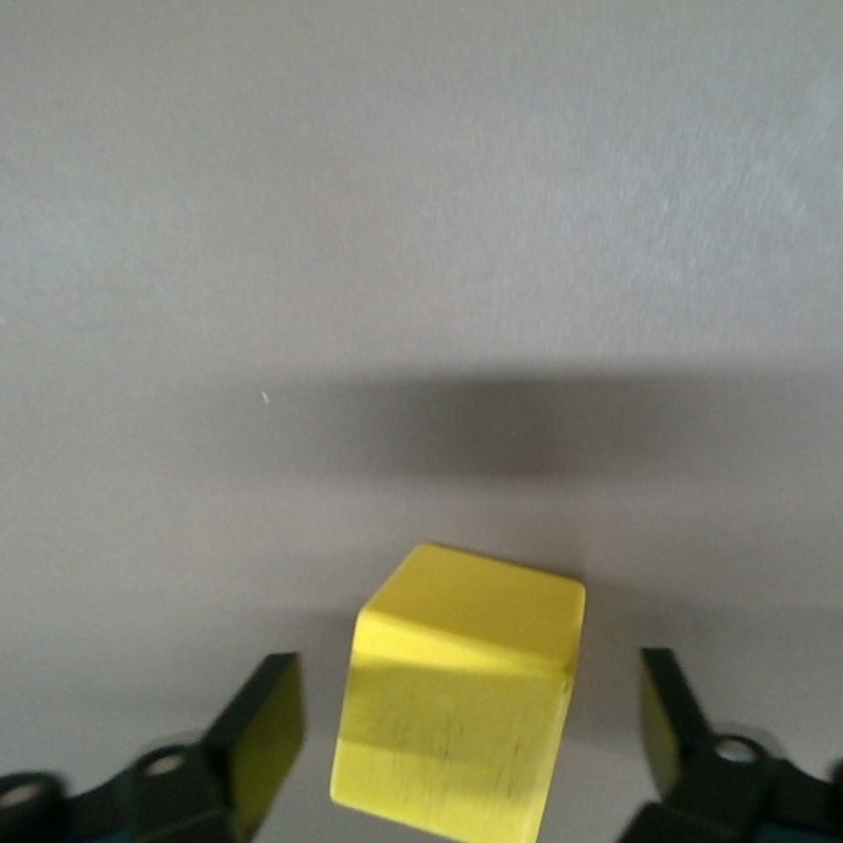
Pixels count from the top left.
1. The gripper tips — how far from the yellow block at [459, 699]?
1.2 cm.
